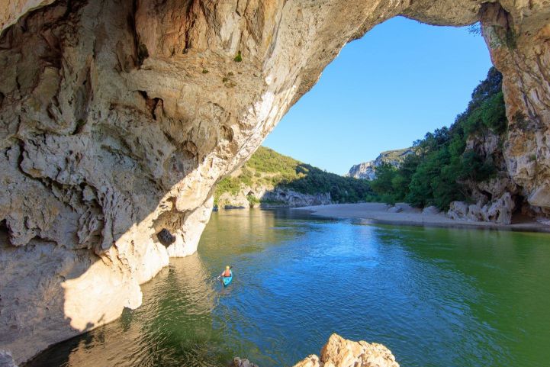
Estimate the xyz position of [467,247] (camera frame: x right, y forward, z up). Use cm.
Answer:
(1179, 1662, -392)

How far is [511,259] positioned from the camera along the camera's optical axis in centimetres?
1334

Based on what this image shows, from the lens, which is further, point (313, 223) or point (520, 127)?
point (313, 223)

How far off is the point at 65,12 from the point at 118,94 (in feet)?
5.97

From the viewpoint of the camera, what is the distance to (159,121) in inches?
316

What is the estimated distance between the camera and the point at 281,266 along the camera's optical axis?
13674 millimetres

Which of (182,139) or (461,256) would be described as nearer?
(182,139)

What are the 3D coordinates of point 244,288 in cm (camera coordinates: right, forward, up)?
(-116, 1050, -399)

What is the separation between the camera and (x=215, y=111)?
8.12 metres

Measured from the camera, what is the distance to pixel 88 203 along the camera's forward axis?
22.5 ft

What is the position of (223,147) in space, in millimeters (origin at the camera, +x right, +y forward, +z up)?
(-1710, 9263, 1176)

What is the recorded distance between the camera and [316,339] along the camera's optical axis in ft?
21.8

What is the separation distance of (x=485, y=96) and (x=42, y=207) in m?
45.3

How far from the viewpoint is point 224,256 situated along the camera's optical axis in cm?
1543

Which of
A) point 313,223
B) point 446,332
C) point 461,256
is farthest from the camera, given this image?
point 313,223

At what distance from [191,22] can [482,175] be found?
32.5 m

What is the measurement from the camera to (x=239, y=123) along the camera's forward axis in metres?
8.56

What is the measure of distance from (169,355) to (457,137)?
3856 centimetres

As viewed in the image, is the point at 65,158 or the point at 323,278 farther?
the point at 323,278

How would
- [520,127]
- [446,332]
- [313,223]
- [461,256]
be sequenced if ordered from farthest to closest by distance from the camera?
1. [313,223]
2. [520,127]
3. [461,256]
4. [446,332]

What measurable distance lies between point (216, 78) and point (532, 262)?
16.0 m

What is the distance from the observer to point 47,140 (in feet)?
19.5

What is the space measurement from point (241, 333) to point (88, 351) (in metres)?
3.38
